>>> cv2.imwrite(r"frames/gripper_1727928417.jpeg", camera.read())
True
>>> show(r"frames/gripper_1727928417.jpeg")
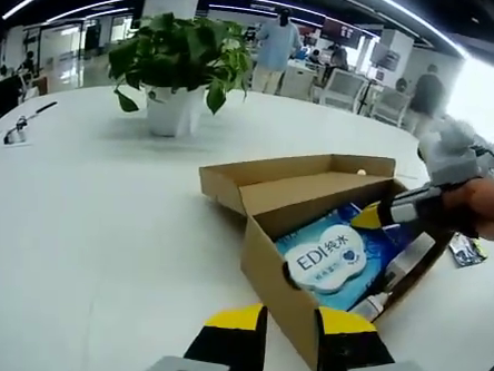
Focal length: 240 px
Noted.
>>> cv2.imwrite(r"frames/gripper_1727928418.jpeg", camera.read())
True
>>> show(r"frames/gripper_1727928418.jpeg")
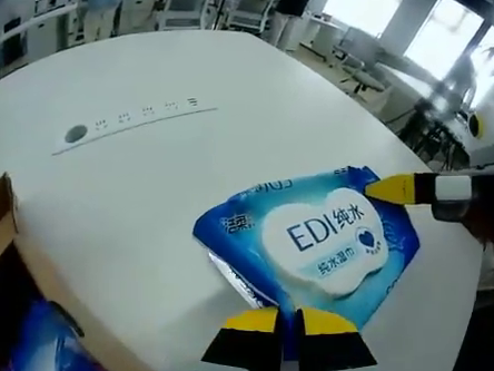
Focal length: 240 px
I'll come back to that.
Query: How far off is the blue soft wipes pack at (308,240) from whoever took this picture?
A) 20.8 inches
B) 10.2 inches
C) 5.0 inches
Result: C
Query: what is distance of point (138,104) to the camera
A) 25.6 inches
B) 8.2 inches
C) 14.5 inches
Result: C
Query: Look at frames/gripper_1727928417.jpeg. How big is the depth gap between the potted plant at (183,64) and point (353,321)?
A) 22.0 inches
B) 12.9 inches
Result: B
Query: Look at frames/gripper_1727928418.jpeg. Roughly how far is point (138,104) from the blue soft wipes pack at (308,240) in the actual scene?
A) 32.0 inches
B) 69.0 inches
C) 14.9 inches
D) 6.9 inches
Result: C
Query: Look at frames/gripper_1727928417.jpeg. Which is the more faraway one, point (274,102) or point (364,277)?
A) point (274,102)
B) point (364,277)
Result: A
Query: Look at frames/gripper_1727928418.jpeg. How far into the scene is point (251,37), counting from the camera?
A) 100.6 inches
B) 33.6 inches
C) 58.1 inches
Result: B
